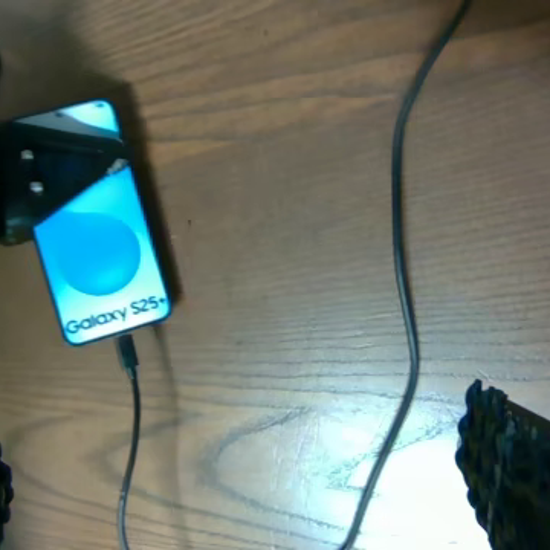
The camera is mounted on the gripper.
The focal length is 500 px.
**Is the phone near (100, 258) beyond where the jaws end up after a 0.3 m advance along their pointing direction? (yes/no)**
no

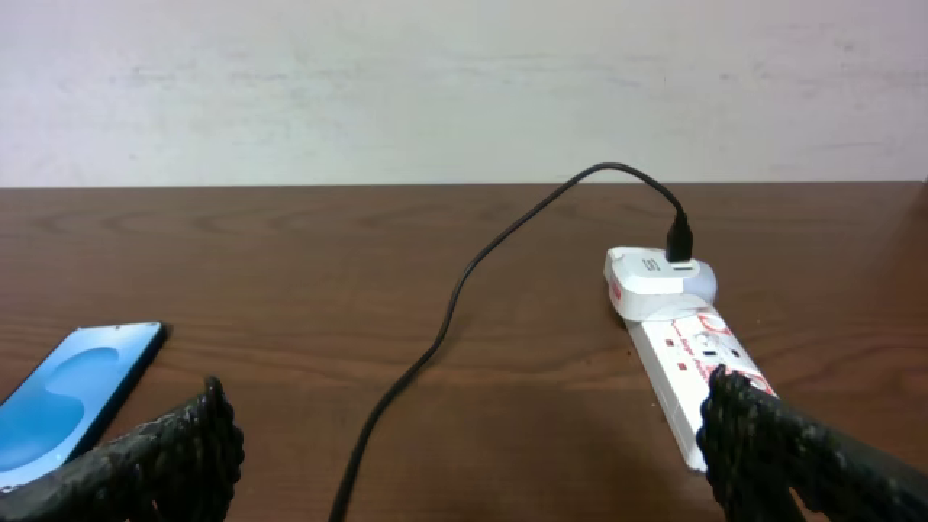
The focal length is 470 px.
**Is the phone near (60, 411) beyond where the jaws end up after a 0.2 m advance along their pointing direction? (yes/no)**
no

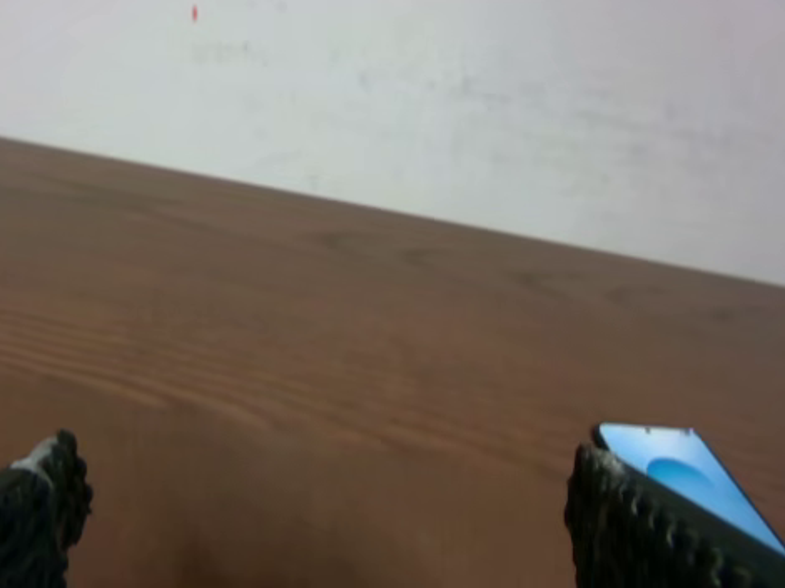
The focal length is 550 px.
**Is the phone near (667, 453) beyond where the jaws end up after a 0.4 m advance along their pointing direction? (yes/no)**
no

